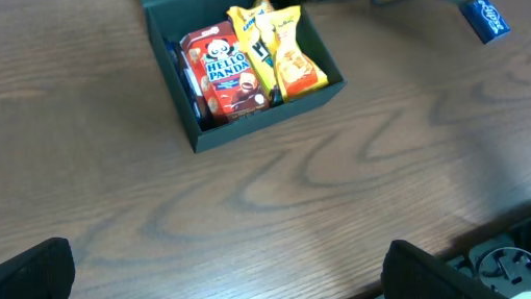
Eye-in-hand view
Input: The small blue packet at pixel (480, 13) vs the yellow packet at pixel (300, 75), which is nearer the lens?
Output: The yellow packet
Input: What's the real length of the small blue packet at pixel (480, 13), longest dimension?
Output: About 7.5 cm
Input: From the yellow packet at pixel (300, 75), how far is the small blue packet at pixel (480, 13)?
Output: About 36.8 cm
